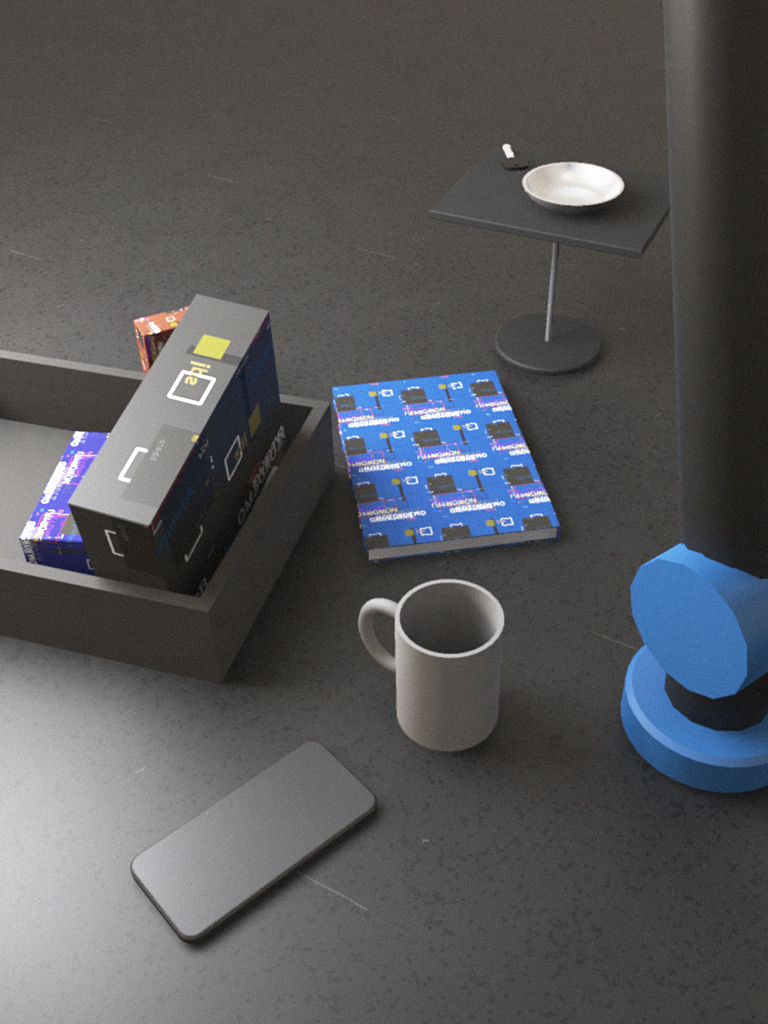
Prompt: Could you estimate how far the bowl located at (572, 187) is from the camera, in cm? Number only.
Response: 106.3

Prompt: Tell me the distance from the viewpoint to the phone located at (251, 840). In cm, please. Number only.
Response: 72.0

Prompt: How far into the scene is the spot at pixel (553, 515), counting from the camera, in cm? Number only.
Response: 94.4

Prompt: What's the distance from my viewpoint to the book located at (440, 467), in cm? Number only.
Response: 99.6

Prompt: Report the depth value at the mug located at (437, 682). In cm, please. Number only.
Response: 73.6

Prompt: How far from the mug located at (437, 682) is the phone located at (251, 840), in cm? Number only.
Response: 15.4

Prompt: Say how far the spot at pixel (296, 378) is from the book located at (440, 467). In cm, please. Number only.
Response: 21.5

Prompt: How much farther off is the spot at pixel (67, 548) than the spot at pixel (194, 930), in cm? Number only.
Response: 17.0

